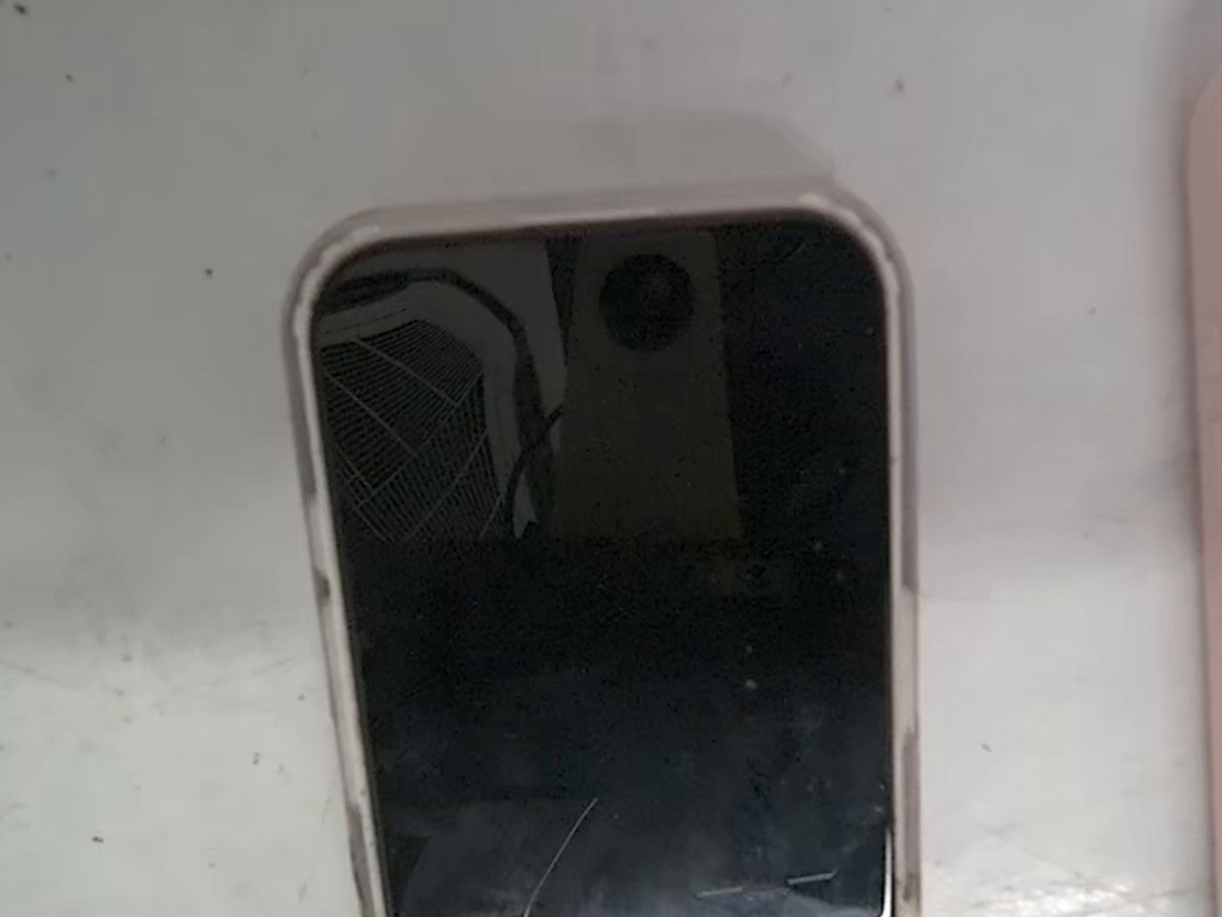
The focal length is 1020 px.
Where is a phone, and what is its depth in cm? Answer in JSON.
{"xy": [604, 390], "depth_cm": 12.7}
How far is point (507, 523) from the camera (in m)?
0.130
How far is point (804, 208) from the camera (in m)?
0.122
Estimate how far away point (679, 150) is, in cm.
12.1
